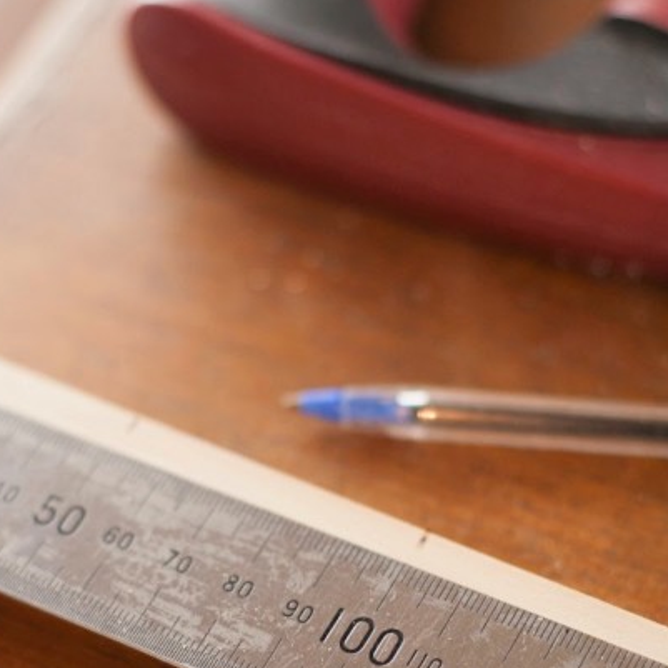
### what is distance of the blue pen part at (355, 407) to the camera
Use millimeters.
That's 404 millimeters.

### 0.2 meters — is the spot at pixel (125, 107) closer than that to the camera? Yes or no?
No.

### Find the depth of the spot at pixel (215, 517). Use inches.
15.1 inches, roughly.

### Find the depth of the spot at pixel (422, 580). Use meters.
Estimated at 0.378 meters.

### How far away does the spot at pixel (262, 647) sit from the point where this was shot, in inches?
Roughly 14.6 inches from the viewpoint.

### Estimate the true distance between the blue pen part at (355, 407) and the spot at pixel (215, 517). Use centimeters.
3.6 centimeters

